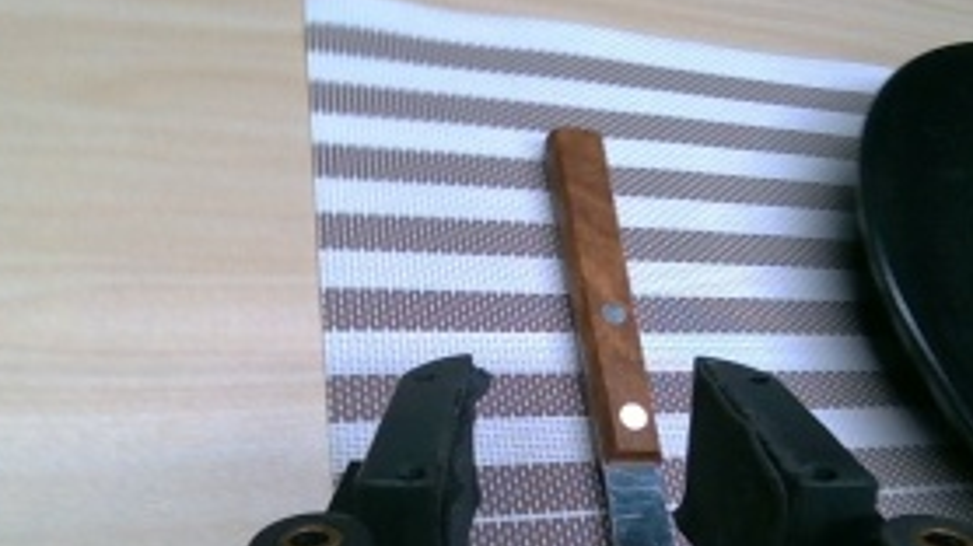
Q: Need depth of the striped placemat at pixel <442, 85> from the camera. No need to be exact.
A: Estimated at 22 centimetres.
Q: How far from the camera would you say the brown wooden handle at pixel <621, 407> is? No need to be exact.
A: Estimated at 17 centimetres.
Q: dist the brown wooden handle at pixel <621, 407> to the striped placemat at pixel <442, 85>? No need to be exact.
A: The distance is about 11 centimetres.
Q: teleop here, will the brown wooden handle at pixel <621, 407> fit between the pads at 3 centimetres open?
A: Yes.
